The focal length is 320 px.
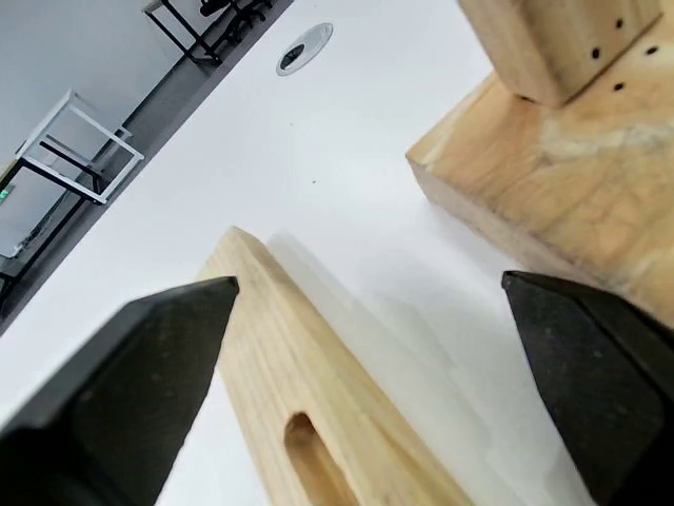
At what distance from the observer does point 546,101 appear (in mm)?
104

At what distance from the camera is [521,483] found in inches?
3.42

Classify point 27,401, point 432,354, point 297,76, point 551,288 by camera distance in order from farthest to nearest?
point 297,76
point 432,354
point 551,288
point 27,401

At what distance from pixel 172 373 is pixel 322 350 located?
0.191ft

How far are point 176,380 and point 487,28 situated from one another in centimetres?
12.9

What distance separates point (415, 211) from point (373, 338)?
64mm

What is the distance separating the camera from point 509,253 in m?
0.114

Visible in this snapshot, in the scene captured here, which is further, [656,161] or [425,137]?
[425,137]

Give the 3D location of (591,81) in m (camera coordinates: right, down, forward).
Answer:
(0.075, -0.059, 0.100)

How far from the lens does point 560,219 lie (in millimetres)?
86

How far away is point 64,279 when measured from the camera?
0.350 m

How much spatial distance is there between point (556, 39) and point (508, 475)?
12.3 cm

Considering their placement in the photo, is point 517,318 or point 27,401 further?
point 517,318

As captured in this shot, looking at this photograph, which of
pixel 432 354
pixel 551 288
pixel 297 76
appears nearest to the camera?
pixel 551 288

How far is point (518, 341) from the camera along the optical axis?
0.104m

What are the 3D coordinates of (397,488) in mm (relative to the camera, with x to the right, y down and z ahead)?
(11, 55, 81)

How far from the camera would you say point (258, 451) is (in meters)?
0.109

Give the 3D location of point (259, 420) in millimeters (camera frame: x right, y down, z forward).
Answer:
(-33, 54, 115)

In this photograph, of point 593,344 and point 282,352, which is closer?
point 593,344

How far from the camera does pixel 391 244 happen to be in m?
0.150

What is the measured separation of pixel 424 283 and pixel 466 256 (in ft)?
0.063

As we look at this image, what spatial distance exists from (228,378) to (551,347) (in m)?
0.119

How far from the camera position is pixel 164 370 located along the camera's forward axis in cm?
6.4
